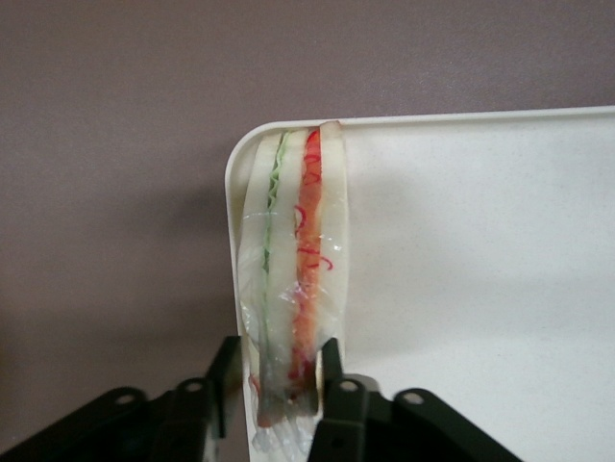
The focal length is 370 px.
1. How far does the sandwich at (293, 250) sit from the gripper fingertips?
Approximately 4.7 cm.
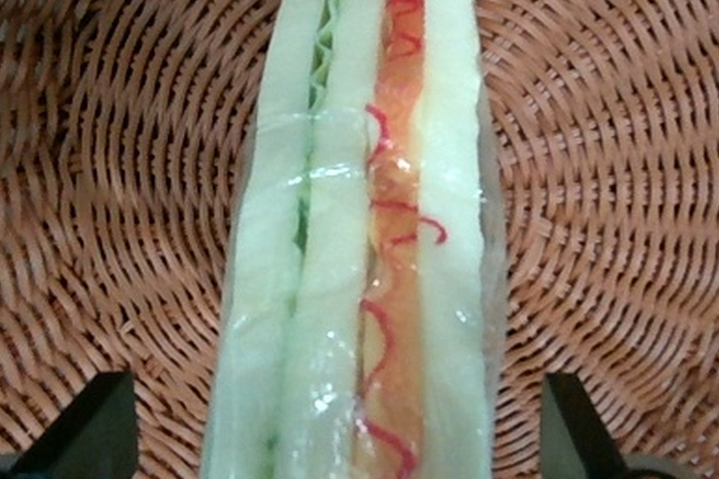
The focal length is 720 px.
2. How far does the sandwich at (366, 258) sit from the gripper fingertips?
Approximately 4.3 cm.
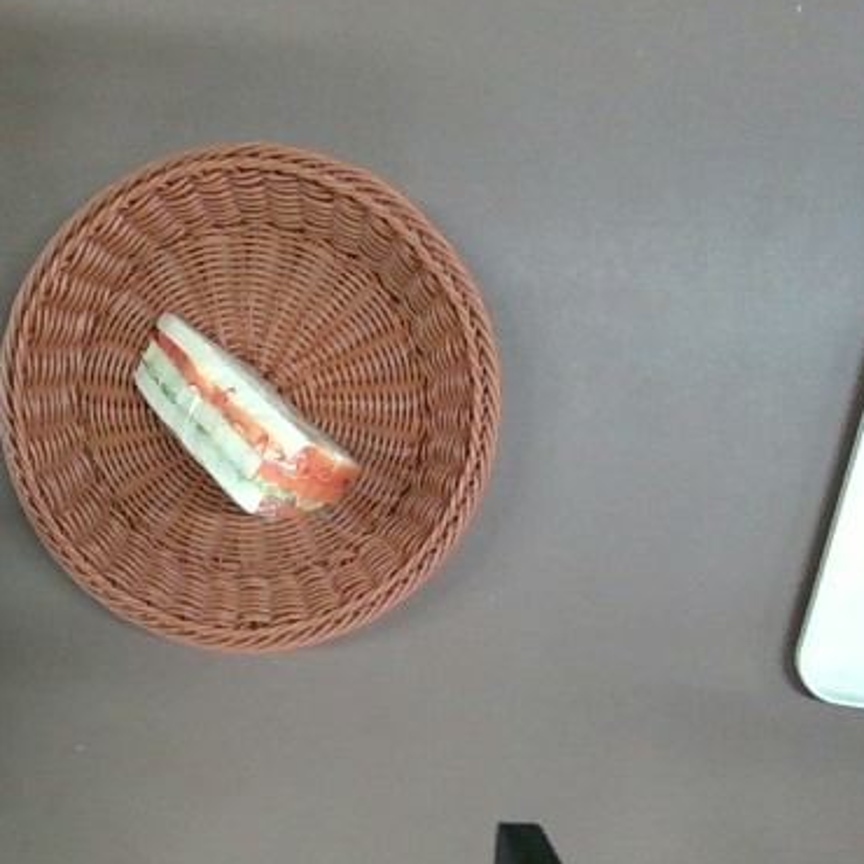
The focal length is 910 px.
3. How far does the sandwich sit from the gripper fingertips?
Approximately 34.0 cm.
